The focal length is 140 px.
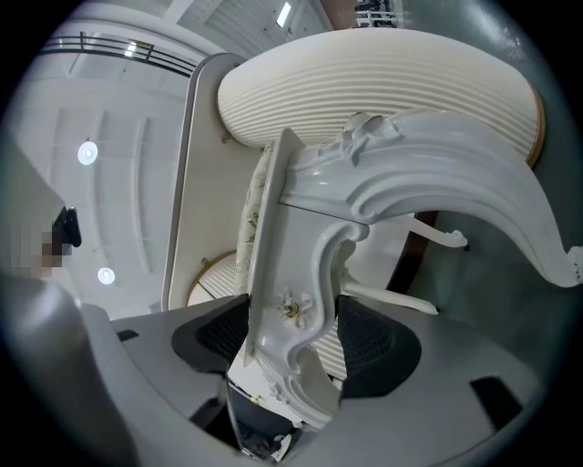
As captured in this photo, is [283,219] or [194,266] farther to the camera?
[194,266]

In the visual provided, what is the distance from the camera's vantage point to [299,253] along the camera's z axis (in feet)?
0.275

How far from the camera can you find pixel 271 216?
89 millimetres

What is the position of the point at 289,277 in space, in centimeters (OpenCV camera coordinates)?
(-0.1, 3.2, 8.6)

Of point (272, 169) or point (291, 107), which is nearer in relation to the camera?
point (272, 169)

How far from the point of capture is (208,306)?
0.063 meters

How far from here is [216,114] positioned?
0.965ft

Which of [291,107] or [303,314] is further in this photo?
[291,107]

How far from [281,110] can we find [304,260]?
32.4 centimetres

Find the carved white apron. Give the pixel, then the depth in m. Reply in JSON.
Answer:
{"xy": [305, 265], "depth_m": 0.082}

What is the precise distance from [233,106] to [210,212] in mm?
304

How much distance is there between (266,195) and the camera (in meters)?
0.086

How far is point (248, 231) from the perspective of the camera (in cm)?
9.5

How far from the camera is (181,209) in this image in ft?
1.004

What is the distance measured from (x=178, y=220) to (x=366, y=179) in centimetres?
42.2

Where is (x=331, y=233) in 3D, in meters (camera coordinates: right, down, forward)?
(0.022, 0.003, 0.075)

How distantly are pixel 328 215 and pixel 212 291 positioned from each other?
0.407 metres

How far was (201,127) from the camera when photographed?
0.280 metres
